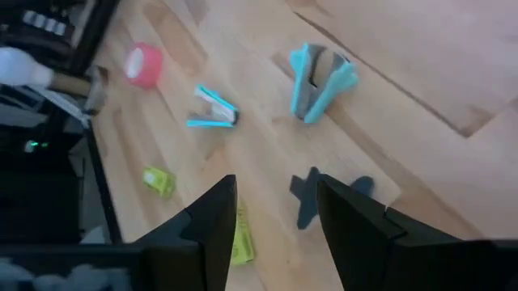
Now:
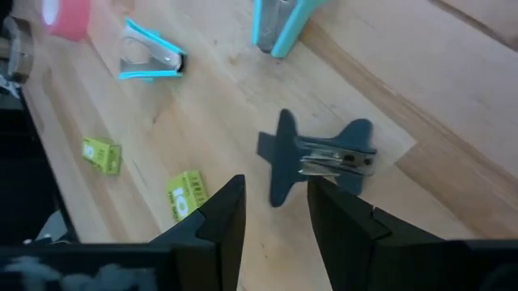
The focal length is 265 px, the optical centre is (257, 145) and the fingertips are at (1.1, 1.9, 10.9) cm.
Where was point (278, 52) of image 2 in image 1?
[309, 119]
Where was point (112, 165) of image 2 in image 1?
[167, 190]
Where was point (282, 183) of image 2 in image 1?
[308, 212]
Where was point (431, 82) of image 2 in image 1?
[414, 152]
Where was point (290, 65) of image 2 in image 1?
[318, 129]
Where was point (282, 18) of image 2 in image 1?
[314, 97]
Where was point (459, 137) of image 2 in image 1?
[432, 190]
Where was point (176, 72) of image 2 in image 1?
[231, 124]
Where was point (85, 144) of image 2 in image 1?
[146, 171]
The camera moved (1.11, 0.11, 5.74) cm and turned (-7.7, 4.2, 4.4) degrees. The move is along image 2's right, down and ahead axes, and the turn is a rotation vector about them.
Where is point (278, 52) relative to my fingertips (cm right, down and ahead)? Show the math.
Match in image 1: (309, 119)
Lens distortion: small
Without the rotation = (309, 119) rotated by (7.7, -4.2, -4.4) degrees = (287, 80)
Disparity in y = 80 - 52 = 28 px
Pixels from centre = 80 - 145 = -65 px
Depth = (focal length × move down - pixels from centre × move ahead) / disparity = (265 × 0.11 - (-65) × 5.74) / 28 = (29.15 - (-373.1)) / 28 = 402.25 / 28 = 14.4 cm
Right of the camera = (x - centre x) × depth / focal length = (278 - 257) × 14.4 / 265 = 1.1 cm
Down from the camera = (y - centre y) × depth / focal length = (52 - 145) × 14.4 / 265 = -5.1 cm
From the fingertips = (right, down, depth) - fingertips = (1.1, -5.1, 14.4) - (1.1, 1.9, 10.9) = (0.0, -7.0, 3.5) cm
Is that point where the fingertips would close? no
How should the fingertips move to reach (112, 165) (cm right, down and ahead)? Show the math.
Match in image 1: (167, 190)
Lens distortion: small
Without the rotation = (167, 190) rotated by (7.7, -4.2, -4.4) degrees = (149, 162)
Disparity in x = 149 - 112 = 37 px
Pixels from centre = 149 - 257 = -108 px
Depth = (focal length × move right - pixels from centre × move ahead) / disparity = (265 × 1.11 - (-108) × 5.74) / 37 = (294.15 - (-619.92)) / 37 = 914.07 / 37 = 24.7 cm
Right of the camera ≈ -13.7 cm
Down from the camera ≈ 1.9 cm
From the fingertips = (right, down, depth) - fingertips = (-13.7, 1.9, 24.7) - (1.1, 1.9, 10.9) = (-14.8, 0.0, 13.8) cm
Is that point where the fingertips would close? no
